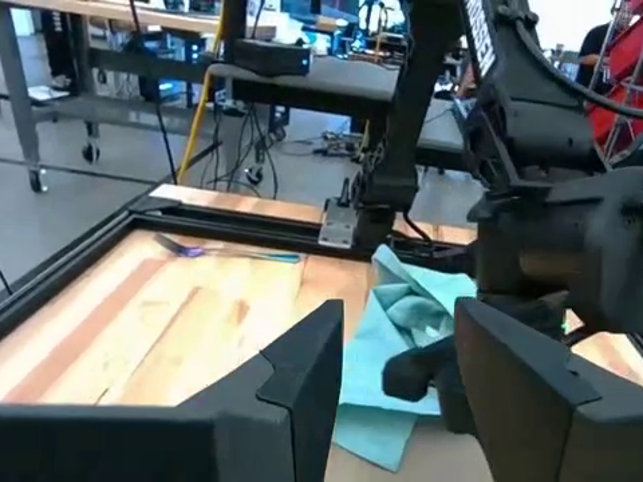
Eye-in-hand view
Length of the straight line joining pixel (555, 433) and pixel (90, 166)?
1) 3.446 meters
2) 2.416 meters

1)

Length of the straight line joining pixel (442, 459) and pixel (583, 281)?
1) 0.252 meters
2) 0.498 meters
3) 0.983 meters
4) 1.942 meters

1)

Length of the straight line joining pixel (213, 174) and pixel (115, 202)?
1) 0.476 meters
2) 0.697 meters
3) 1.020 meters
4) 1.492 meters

2)

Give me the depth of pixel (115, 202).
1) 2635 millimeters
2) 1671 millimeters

1)

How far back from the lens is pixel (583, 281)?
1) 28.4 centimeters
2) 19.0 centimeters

2)

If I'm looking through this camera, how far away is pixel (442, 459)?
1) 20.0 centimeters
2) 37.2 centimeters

2)

